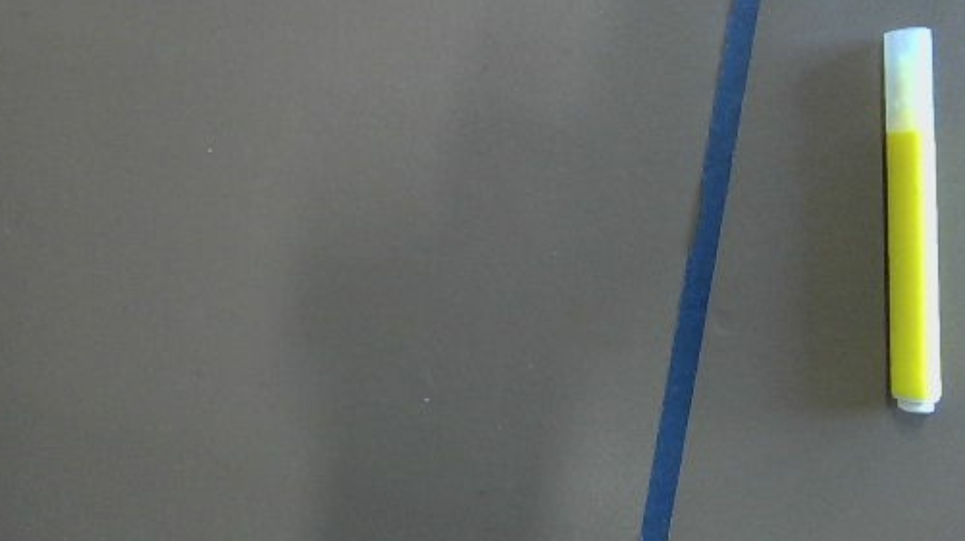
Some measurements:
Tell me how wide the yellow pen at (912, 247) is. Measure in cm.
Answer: Looks like 1.7 cm.
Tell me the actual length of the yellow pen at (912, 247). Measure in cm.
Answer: About 13.3 cm.
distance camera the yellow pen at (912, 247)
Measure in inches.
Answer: It's 12.2 in away.
